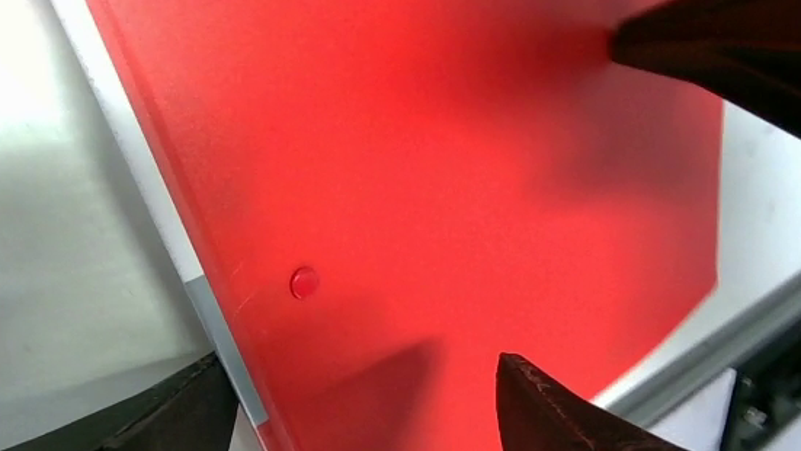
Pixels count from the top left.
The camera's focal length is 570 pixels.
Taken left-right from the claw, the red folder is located 0.6 inches to the right.
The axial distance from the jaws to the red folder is 1.8 inches.
